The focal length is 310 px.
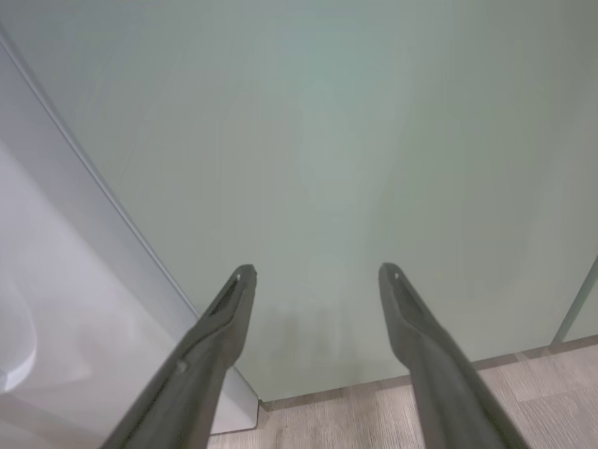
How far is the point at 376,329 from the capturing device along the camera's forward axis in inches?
13.50

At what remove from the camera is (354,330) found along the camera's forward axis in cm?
34.1

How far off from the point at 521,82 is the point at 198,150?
220mm

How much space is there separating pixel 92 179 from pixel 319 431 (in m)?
0.473

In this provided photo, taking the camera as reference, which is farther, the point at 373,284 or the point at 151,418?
the point at 373,284

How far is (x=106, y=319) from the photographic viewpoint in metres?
0.283

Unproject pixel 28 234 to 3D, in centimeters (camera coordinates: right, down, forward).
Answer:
(-19.5, 0.7, 22.5)

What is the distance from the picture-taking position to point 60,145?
212 mm

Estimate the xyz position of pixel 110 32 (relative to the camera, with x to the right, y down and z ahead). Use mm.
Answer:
(-100, -102, 172)

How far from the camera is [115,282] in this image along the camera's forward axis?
0.258m

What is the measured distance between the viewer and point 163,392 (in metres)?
0.061

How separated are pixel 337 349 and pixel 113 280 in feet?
0.827

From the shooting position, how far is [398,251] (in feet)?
0.904

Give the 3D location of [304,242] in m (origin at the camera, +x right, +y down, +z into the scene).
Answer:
(0.006, 0.016, 0.263)

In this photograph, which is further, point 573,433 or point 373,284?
point 573,433

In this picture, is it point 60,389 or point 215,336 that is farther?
point 60,389

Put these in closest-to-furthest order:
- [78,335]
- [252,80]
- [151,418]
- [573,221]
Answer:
[151,418] < [252,80] < [573,221] < [78,335]

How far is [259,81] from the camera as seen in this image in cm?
19.0

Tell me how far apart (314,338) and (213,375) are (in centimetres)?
29.6

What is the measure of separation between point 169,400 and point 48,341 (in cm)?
33.7

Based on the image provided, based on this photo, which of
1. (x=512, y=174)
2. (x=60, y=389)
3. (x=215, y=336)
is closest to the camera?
(x=215, y=336)

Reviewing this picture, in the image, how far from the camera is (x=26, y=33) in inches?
6.67

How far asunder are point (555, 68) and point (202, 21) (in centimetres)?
22.1
